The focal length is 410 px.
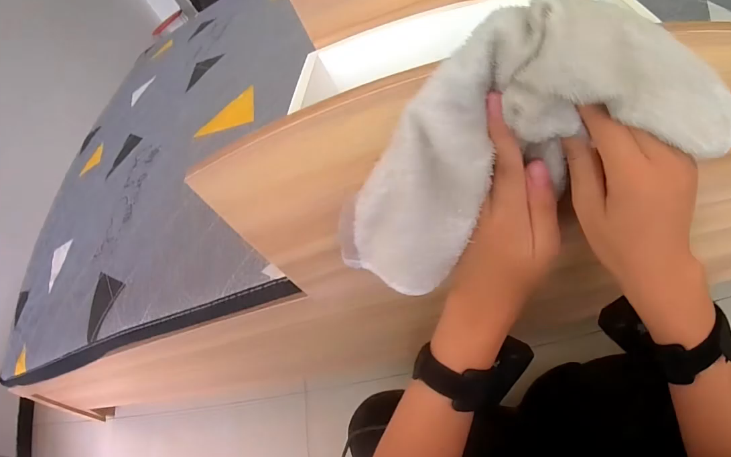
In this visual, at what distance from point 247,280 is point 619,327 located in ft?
1.126

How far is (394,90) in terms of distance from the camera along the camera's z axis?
211mm

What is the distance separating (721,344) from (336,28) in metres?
0.502

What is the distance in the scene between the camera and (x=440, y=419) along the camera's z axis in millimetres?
283

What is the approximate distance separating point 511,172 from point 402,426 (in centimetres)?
21.1

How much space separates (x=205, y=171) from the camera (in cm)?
25.4

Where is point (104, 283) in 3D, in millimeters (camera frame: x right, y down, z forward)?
(-431, 63, 568)

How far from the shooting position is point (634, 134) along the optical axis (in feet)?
0.541

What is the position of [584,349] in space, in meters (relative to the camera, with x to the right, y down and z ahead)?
(0.322, 0.175, 0.532)

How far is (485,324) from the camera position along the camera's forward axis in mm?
273

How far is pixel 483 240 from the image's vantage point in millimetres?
243

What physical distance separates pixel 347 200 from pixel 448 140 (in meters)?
0.091

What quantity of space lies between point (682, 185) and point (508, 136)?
9.5 centimetres

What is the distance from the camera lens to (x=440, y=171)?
22.1 cm

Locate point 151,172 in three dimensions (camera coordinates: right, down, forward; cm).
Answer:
(-40.5, -11.7, 69.7)

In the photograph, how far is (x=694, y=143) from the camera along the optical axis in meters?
0.157

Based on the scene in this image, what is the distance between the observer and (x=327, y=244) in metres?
0.311
